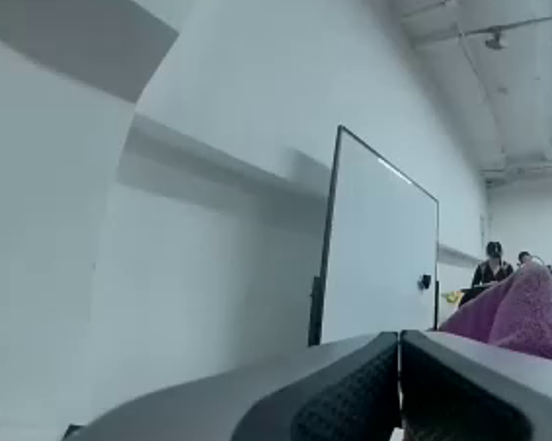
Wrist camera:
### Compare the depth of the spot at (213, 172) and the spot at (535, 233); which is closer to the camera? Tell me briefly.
The spot at (213, 172) is closer.

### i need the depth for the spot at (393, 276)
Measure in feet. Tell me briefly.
4.3ft, roughly.

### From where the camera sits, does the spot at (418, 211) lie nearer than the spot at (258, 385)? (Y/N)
N

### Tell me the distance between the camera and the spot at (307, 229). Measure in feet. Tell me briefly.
Looks like 4.5ft.

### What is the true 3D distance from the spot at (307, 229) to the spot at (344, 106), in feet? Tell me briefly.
It comes to 2.0ft.

